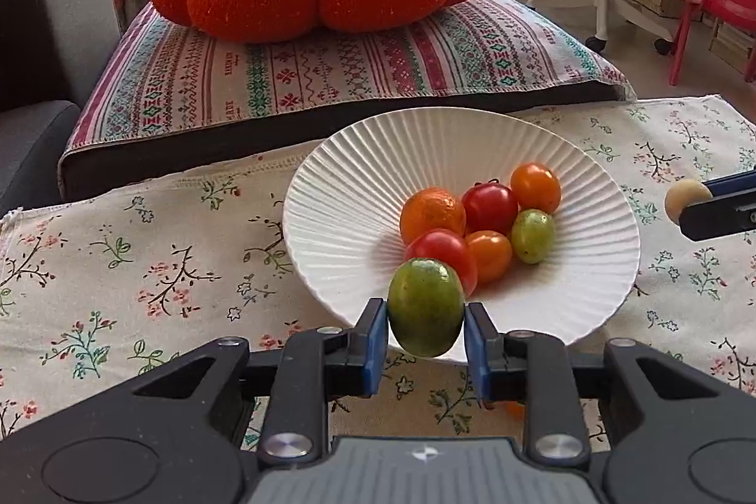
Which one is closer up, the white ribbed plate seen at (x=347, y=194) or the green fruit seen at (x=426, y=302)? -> green fruit
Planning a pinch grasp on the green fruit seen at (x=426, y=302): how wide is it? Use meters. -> 0.025
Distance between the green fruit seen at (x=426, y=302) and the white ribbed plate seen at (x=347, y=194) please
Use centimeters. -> 15.9
